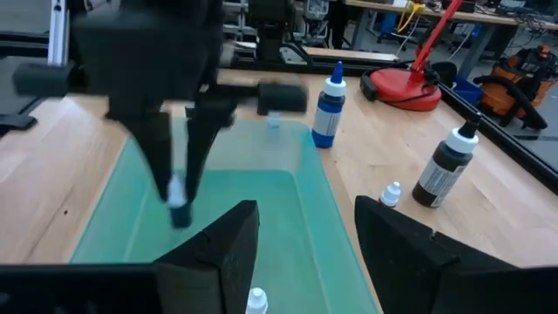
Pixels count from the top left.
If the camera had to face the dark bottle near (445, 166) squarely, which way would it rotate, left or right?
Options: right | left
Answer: right
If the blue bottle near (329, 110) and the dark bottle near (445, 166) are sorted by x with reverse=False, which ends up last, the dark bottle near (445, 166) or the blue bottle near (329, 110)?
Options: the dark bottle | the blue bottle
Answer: the dark bottle
